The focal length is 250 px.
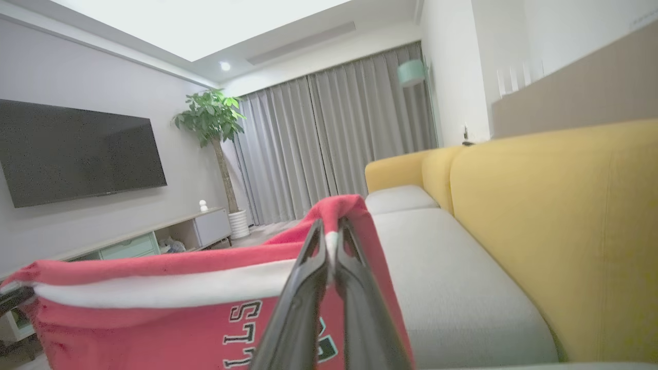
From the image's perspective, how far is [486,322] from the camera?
510mm

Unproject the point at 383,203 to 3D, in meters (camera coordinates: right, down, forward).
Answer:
(0.409, -0.019, 1.936)

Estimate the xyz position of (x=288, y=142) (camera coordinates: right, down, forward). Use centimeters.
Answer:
(-60.9, -94.0, 377.4)

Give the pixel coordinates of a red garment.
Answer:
[154,323]

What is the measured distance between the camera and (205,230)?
2.676 m

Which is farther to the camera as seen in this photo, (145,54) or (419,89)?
(419,89)

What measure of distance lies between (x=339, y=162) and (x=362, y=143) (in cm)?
42.4

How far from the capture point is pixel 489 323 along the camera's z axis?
50.8cm

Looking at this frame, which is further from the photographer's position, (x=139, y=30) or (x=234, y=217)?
(x=234, y=217)

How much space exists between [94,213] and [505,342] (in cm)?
276.9

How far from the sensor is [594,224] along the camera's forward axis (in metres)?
0.397

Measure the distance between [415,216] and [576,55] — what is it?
0.994 m

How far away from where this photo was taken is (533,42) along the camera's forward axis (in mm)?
1339

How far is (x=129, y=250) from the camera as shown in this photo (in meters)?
1.922

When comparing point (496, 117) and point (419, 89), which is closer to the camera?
point (496, 117)

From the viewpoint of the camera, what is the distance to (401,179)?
8.916 feet

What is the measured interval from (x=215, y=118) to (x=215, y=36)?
89.9cm

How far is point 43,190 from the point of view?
5.454ft
